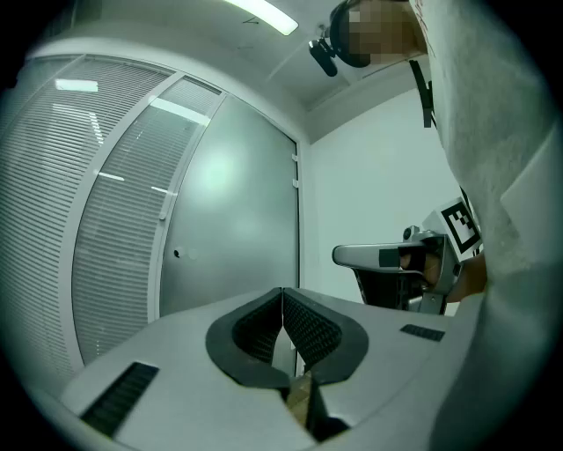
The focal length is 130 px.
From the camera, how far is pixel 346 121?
125.9 cm

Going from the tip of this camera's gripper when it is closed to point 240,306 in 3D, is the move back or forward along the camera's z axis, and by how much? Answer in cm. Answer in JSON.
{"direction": "back", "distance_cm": 3.5}

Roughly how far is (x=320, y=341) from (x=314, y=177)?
4.797ft

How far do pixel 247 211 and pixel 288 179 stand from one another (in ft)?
1.733

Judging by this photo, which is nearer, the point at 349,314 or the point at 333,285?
the point at 349,314

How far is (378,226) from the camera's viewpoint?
84.3 centimetres

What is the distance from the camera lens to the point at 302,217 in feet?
3.520

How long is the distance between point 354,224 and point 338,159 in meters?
0.700

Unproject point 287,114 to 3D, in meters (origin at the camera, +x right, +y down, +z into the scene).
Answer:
(0.062, -1.331, 1.339)

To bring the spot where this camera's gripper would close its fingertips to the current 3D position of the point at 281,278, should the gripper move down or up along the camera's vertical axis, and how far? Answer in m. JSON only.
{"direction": "down", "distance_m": 0.298}

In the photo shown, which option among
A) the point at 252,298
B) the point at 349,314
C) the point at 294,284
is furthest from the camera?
the point at 294,284

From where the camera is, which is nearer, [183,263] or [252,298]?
[252,298]

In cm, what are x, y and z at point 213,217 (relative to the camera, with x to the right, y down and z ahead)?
(-34.5, -3.8, 62.1)

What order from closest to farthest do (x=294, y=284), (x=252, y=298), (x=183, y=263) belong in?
(x=252, y=298), (x=183, y=263), (x=294, y=284)

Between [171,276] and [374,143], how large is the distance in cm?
172.0

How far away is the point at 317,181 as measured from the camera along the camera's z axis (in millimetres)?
1329

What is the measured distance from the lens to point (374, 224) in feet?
2.852

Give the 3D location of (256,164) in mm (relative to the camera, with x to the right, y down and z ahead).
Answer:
(-182, -429, 885)

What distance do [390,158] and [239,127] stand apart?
4.020 ft

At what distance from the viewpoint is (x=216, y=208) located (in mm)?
642

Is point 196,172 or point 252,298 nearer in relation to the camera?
point 252,298

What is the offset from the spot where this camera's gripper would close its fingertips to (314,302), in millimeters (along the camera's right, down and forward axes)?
(13, -2, -31)

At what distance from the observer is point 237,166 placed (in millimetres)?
772

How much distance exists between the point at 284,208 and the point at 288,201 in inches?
3.16

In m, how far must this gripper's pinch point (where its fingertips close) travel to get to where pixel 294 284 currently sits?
0.867

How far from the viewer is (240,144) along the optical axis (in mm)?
825

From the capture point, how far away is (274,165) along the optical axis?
39.69 inches
